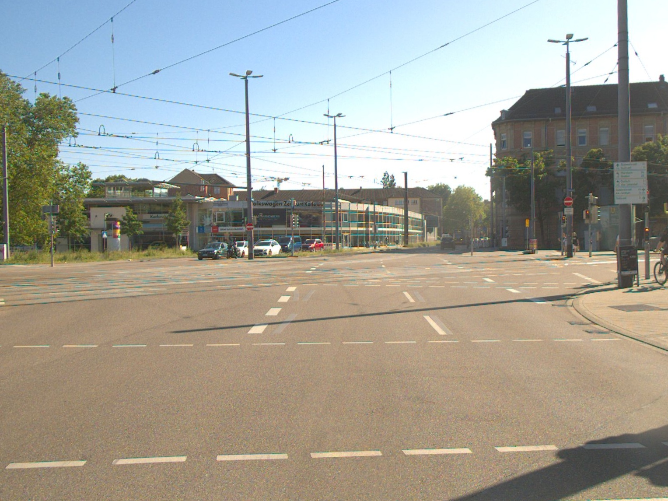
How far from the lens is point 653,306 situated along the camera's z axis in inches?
625

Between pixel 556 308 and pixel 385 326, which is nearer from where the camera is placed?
pixel 385 326

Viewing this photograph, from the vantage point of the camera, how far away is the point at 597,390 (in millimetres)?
7402

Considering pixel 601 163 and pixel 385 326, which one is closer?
pixel 385 326

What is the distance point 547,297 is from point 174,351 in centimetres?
1205

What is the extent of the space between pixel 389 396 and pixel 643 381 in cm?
303

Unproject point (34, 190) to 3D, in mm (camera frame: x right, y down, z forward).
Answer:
(-29652, -5633, 70792)

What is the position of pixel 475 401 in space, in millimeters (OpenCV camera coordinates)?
(1392, 1418, 6920)

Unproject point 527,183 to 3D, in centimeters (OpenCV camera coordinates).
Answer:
(2155, -707, 7807)

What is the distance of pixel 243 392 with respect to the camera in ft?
24.0

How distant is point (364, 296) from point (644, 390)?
12171 mm

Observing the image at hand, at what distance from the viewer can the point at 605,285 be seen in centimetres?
2276

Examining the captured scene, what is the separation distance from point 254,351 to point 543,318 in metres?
6.94

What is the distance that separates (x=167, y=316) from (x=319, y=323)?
10.9 ft

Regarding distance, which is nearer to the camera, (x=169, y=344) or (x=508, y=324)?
(x=169, y=344)

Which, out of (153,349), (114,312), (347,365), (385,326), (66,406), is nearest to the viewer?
(66,406)

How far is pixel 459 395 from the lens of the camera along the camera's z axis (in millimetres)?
7245

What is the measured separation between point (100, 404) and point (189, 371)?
1.89 meters

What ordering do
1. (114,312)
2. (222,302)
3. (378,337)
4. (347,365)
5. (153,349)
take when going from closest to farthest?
(347,365) → (153,349) → (378,337) → (114,312) → (222,302)

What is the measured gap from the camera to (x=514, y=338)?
11.5 meters

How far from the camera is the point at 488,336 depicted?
11.7 metres

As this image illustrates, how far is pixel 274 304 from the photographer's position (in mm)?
17355

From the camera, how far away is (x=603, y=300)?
17707 millimetres
